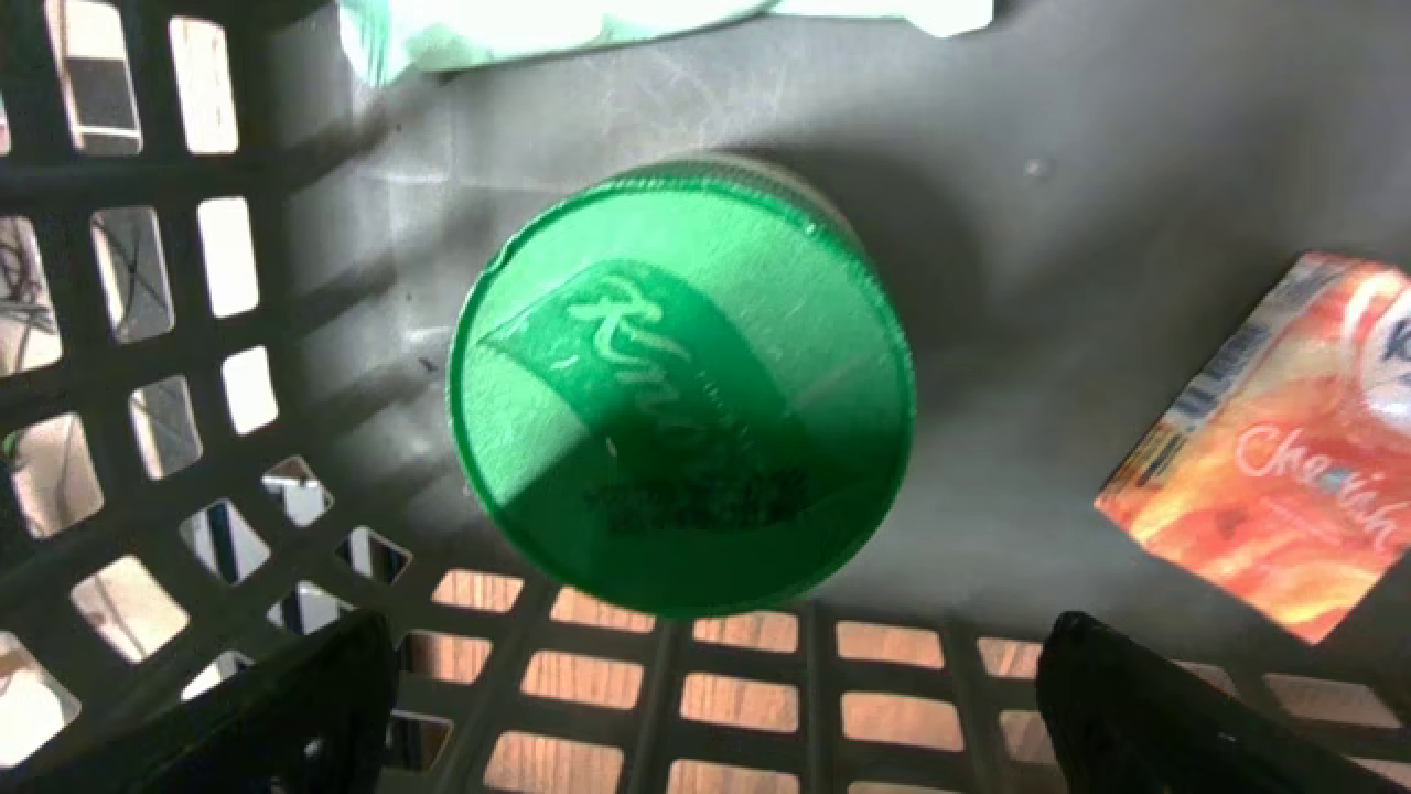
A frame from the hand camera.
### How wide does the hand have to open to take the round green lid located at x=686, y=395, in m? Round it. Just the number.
0.06

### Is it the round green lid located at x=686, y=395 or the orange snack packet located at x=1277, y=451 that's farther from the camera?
orange snack packet

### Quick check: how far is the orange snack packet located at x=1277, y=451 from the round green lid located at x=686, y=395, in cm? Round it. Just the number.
14

